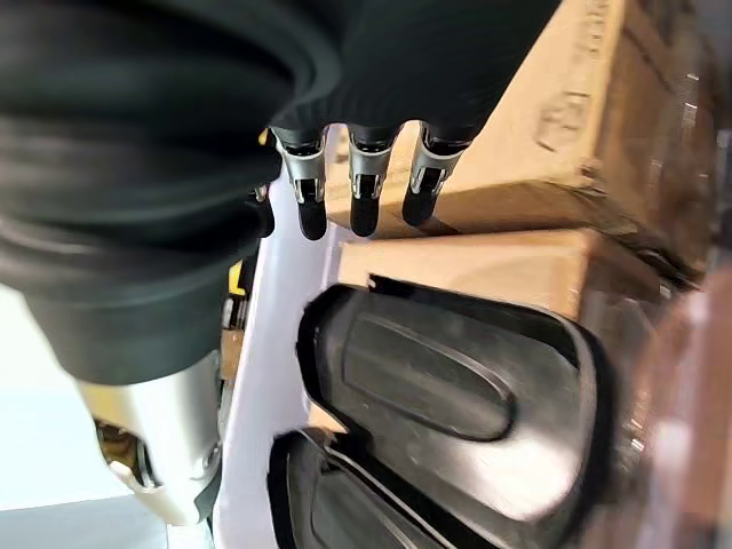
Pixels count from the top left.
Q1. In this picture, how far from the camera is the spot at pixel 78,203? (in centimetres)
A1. about 4.4 centimetres

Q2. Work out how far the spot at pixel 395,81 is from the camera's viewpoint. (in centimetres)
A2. about 7.2 centimetres

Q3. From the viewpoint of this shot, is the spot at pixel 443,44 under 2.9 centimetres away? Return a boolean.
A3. false

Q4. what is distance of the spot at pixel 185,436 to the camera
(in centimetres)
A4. about 7.5 centimetres

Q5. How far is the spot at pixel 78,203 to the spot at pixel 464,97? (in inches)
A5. about 3.0 inches

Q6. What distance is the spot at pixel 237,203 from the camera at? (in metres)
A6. about 0.061 metres

